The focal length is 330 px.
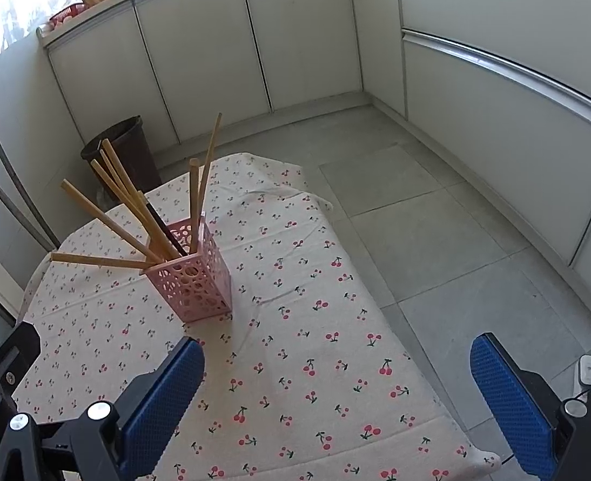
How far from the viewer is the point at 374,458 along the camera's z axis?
0.784ft

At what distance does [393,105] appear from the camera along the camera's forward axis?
43.35 inches

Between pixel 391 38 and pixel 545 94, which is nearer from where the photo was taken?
pixel 545 94

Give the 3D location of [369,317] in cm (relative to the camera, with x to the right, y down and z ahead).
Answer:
(7.9, 8.4, 34.7)

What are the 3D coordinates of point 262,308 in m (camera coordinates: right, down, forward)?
(-0.040, 0.081, 0.391)

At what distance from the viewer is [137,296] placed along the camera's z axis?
45.5 cm

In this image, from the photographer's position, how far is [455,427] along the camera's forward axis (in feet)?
0.793

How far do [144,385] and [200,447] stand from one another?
26.3cm

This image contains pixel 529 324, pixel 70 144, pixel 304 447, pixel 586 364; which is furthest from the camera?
pixel 70 144

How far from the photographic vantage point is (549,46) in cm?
36.7

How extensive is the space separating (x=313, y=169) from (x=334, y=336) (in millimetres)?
822

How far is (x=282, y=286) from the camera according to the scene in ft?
1.340

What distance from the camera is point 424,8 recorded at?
667 mm

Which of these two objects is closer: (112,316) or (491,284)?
(112,316)

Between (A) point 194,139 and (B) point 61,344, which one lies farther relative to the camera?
(A) point 194,139

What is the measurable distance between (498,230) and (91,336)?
34.87 inches

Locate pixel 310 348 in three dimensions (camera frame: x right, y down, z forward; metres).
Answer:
(0.015, 0.113, 0.338)

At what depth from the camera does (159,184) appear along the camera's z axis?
119.7 centimetres

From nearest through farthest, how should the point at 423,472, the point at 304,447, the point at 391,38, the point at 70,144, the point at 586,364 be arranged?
the point at 423,472
the point at 304,447
the point at 586,364
the point at 391,38
the point at 70,144

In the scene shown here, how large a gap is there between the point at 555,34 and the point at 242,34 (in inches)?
41.76

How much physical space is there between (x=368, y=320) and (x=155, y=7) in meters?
1.253

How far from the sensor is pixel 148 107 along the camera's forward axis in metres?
1.171

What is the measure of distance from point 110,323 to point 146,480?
0.241 metres
